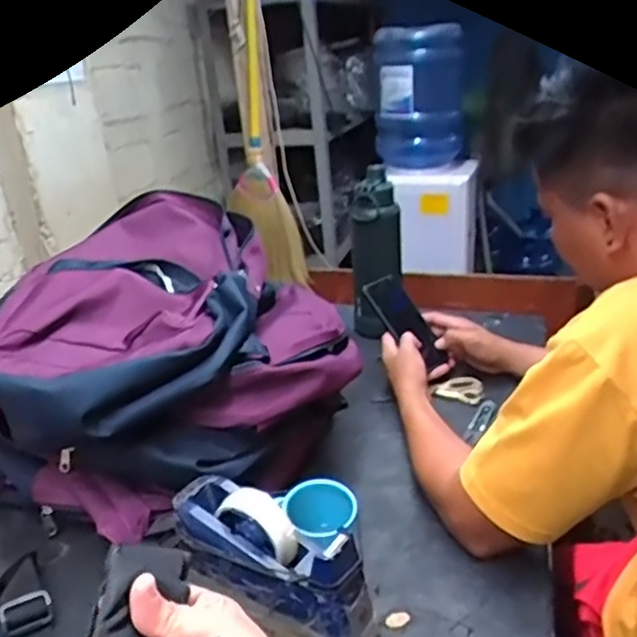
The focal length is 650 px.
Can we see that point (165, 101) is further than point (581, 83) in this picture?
Yes

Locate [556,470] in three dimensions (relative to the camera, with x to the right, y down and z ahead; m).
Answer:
(0.212, 0.136, 0.576)

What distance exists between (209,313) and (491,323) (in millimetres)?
626

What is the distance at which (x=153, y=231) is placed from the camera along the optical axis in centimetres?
94.3

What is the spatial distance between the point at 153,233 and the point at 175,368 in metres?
0.34

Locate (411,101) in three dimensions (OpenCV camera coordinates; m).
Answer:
(0.256, -0.597, 1.776)

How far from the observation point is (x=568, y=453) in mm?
564

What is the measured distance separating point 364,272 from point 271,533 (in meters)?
0.62

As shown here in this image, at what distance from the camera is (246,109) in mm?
1909

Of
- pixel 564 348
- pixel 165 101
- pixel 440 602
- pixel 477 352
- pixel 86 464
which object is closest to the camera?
pixel 564 348

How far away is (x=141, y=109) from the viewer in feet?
6.29

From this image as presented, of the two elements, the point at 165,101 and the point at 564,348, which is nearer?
the point at 564,348

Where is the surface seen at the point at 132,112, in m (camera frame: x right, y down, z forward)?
(-0.540, -0.600, 1.879)

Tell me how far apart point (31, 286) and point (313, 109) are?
1575 mm

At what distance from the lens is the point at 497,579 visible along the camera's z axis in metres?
0.65

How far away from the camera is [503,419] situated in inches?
24.62

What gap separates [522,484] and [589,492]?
57mm

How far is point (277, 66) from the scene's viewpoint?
2.27 metres

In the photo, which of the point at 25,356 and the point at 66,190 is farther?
the point at 66,190

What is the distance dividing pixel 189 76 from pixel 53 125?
34.83 inches

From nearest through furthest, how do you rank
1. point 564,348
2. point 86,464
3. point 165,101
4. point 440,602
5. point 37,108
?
point 564,348
point 440,602
point 86,464
point 37,108
point 165,101

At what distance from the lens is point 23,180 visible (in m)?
1.49

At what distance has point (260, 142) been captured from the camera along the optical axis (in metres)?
1.88
